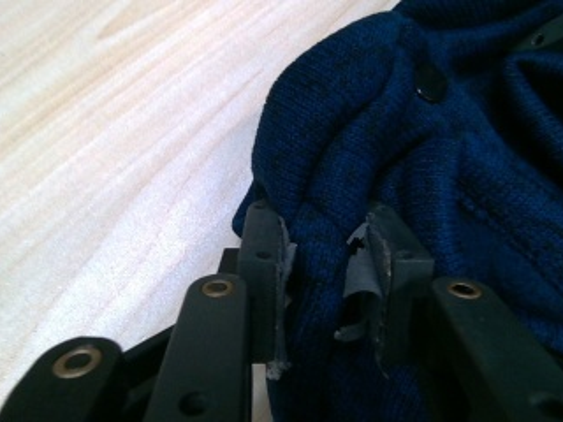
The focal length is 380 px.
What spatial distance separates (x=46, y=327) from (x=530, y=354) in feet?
0.39

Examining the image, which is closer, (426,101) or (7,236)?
(426,101)

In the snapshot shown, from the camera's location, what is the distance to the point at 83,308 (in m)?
0.11

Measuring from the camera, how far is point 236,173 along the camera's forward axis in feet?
0.42

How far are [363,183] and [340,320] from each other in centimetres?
3.2

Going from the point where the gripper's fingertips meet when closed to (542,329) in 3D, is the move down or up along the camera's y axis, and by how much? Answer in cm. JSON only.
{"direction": "down", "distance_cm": 1.9}

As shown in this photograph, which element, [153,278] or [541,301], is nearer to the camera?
[541,301]

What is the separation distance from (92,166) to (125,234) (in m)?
0.03

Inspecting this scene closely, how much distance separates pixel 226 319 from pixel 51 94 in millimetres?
119

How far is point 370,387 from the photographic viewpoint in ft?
0.27

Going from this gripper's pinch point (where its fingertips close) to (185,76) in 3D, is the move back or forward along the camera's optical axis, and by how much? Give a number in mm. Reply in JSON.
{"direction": "forward", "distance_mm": 25}

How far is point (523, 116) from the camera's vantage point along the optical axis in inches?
3.73

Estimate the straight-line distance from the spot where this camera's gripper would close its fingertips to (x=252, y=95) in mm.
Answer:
58

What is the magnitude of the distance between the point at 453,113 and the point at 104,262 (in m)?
0.11

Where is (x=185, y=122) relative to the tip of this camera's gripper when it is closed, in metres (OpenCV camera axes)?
(-0.044, -0.038, 0.019)

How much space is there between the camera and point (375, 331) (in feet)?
0.26

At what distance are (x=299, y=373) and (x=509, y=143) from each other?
0.257 feet

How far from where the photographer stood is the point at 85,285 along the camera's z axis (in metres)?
0.11

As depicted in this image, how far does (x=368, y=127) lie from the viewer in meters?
0.09

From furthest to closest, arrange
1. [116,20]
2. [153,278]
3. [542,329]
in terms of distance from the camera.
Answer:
[116,20] → [153,278] → [542,329]

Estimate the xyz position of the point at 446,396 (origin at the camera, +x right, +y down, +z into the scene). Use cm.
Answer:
(2.7, 3.1, 6.3)

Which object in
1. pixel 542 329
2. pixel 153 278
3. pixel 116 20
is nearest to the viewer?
pixel 542 329

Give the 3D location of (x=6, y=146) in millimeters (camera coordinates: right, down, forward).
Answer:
(-93, -22, 129)

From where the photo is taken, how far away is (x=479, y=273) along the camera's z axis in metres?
0.09

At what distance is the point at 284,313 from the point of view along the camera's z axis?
0.269 feet

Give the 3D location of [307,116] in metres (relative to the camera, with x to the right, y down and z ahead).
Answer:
(0.006, -0.021, 0.086)
